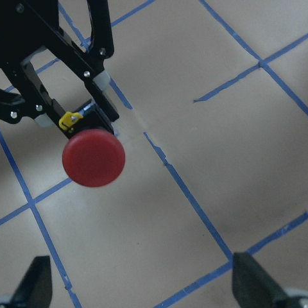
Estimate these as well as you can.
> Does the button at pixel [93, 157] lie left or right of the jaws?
Going by the photo, left.
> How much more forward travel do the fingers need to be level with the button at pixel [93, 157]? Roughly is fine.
Roughly 8 centimeters ahead of the tips.
